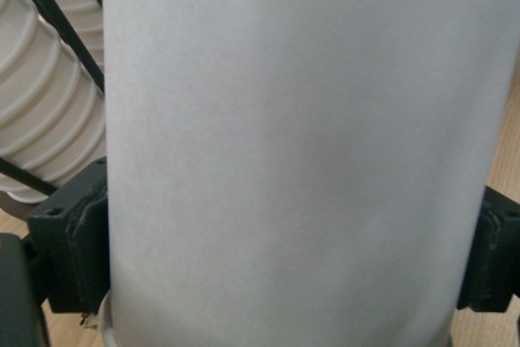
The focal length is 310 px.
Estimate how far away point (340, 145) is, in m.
0.047
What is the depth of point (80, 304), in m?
0.071
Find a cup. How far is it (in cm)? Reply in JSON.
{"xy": [302, 166], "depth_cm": 4.8}
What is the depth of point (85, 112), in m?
0.173
